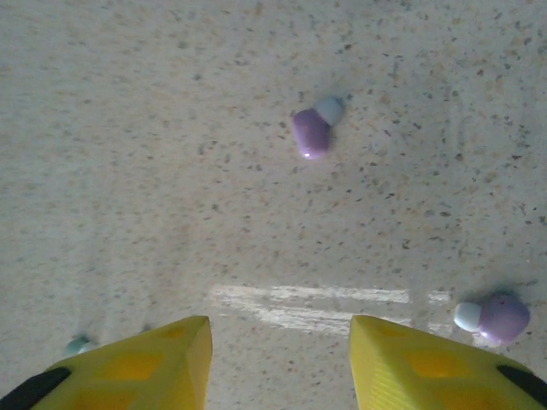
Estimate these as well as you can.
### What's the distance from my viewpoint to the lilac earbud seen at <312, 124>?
Approx. 5.5 inches.

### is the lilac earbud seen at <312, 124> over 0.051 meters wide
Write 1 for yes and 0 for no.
0

